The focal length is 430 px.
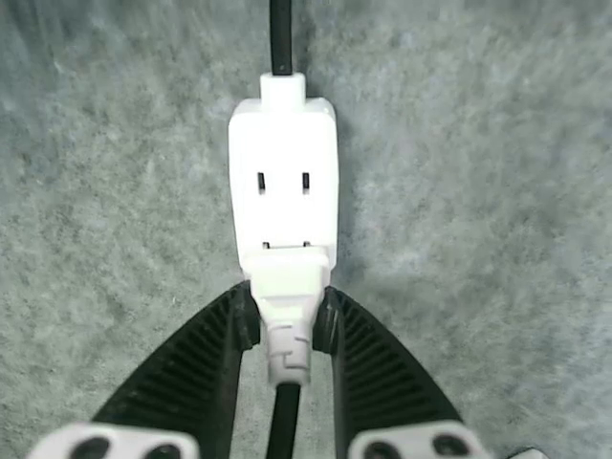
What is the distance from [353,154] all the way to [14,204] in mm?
117

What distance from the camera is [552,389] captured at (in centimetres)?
17.4

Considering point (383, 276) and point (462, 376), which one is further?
point (462, 376)

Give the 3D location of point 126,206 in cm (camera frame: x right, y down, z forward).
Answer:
(-6.4, -0.8, 14.6)

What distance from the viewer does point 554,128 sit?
4.84 inches

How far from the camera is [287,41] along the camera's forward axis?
0.112 metres

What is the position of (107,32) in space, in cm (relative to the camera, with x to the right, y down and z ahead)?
(-5.8, -5.5, 12.0)

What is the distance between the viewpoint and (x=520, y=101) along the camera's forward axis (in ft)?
0.393

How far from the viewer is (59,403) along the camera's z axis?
0.643 feet

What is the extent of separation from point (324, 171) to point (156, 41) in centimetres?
5.9

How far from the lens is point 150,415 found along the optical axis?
0.261 feet

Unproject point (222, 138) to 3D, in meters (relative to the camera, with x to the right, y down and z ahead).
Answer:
(-0.029, -0.028, 0.133)

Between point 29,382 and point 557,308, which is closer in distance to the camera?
point 557,308

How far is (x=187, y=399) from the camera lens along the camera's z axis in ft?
0.281

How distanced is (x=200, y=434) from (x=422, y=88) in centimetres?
10.1

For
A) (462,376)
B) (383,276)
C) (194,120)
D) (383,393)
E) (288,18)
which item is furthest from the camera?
(462,376)

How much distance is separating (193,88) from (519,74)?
91mm

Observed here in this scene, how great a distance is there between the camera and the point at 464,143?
127 mm

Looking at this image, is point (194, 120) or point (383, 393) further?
point (194, 120)

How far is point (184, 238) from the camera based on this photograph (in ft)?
0.496

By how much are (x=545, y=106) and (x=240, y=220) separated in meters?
0.091

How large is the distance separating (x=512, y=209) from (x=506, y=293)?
0.033 meters

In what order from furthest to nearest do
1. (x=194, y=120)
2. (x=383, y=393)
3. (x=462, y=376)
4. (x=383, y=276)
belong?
(x=462, y=376), (x=383, y=276), (x=194, y=120), (x=383, y=393)
